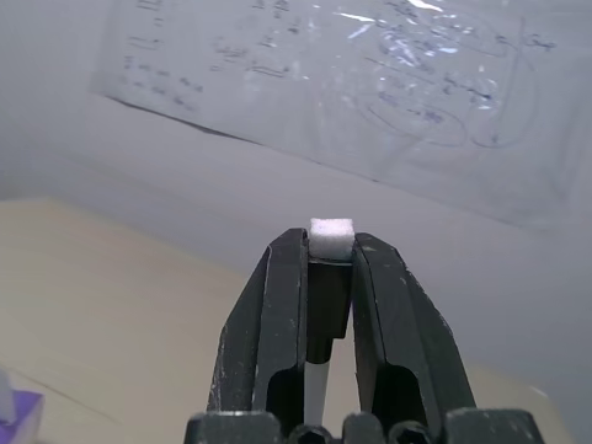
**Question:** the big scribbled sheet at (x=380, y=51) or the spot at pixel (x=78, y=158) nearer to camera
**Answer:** The big scribbled sheet at (x=380, y=51).

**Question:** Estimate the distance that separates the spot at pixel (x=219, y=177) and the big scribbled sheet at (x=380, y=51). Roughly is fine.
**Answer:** 0.6 m.

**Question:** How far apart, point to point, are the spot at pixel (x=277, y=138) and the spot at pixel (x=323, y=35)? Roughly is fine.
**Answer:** 0.3 m.

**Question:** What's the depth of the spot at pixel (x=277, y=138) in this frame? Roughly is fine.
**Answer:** 1.4 m.

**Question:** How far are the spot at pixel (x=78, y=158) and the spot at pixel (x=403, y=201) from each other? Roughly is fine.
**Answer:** 1.1 m.

